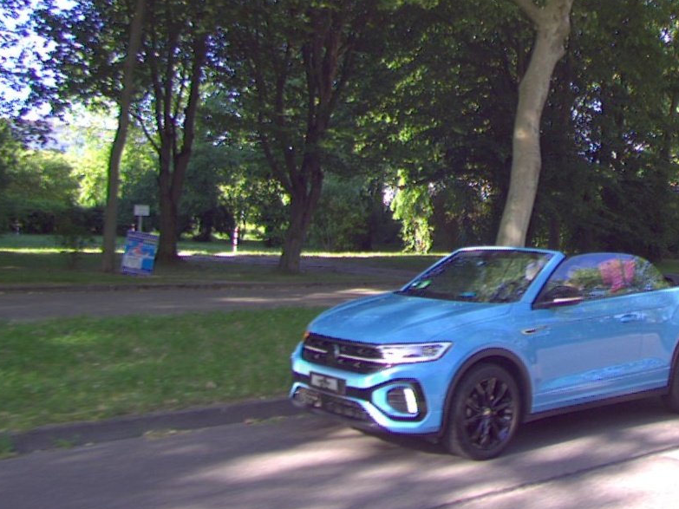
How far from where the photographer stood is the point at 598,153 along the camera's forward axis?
28.2 m

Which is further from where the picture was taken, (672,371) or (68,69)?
(68,69)

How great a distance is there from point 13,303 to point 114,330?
369 cm

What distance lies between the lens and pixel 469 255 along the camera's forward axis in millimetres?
7687

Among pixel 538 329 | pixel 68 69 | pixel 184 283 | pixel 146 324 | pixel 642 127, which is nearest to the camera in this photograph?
pixel 538 329

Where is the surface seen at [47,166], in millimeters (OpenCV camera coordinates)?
(-21945, -6519, 67802)

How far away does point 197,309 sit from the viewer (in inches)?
455

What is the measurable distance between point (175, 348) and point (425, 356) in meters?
3.97

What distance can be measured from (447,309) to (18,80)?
22.0 m

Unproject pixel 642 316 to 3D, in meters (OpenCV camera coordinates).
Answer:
(2.52, 0.50, 6.98)

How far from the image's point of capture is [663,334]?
7.17 m

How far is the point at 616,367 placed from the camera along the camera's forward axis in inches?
266

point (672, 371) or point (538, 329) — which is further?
point (672, 371)

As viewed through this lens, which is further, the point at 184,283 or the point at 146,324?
the point at 184,283

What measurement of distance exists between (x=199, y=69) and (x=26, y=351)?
14174mm

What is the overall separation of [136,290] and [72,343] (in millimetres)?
6328

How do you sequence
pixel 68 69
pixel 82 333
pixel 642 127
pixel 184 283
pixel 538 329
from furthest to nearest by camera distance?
pixel 642 127, pixel 68 69, pixel 184 283, pixel 82 333, pixel 538 329

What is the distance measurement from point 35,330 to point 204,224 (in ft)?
146

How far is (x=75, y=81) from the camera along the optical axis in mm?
22315

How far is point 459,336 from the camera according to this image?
19.3 feet

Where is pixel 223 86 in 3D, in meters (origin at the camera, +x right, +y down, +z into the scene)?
(-2.37, -3.39, 18.24)

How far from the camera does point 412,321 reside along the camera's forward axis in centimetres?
606

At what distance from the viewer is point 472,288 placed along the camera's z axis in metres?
7.17
